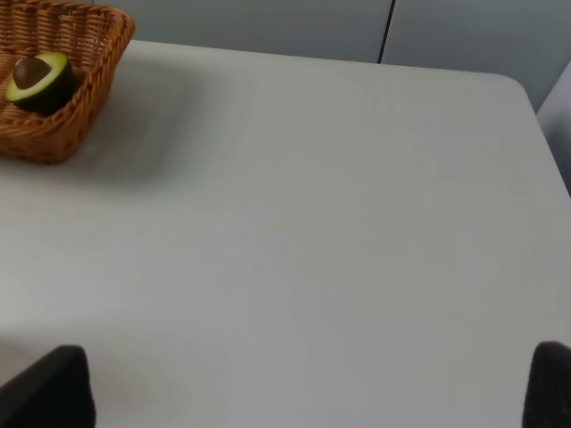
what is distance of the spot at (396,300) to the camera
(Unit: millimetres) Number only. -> 445
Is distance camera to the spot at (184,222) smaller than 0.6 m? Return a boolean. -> true
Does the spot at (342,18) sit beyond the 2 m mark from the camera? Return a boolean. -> false
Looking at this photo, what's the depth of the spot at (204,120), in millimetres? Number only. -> 571
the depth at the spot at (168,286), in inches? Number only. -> 17.2
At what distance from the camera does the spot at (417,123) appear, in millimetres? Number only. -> 595
